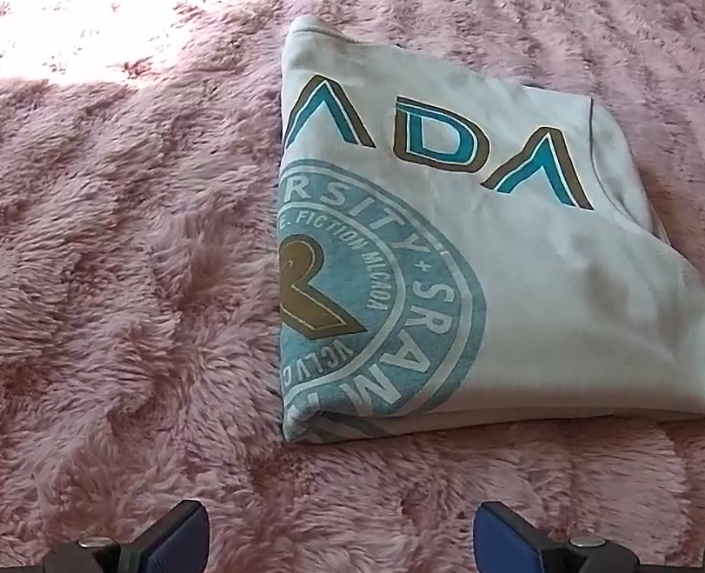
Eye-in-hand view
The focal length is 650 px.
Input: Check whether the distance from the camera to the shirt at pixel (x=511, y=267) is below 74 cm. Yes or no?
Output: yes
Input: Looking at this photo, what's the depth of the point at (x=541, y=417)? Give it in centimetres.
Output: 29.9 cm
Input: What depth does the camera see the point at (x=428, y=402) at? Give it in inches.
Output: 10.9 in
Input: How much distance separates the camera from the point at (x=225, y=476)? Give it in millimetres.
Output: 261 mm
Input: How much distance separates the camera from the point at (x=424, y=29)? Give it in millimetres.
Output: 627 mm
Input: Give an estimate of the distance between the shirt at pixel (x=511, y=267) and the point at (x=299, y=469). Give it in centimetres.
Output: 15.6 cm
